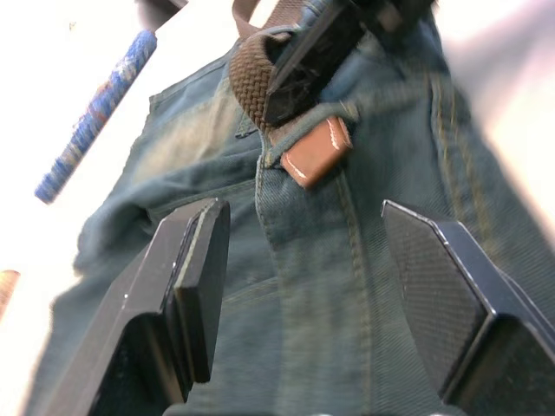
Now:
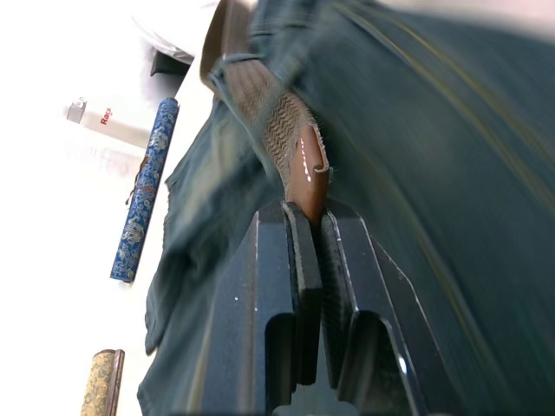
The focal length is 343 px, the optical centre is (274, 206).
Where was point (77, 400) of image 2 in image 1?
out of view
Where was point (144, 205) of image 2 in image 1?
[90, 130]
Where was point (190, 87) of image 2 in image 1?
[177, 29]
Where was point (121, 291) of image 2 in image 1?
[35, 209]
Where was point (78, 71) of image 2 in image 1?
out of view
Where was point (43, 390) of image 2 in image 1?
out of view
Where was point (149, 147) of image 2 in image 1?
[113, 73]
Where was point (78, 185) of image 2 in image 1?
[17, 81]
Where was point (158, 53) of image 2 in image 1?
out of view
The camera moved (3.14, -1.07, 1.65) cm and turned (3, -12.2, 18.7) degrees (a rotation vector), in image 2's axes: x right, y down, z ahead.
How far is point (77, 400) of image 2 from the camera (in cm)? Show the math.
Same point in image 1: out of view, so can't triangulate
Depth ≈ 52.0 cm
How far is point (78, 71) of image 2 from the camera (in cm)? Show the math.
Same point in image 1: out of view, so can't triangulate
Depth ≈ 84.9 cm
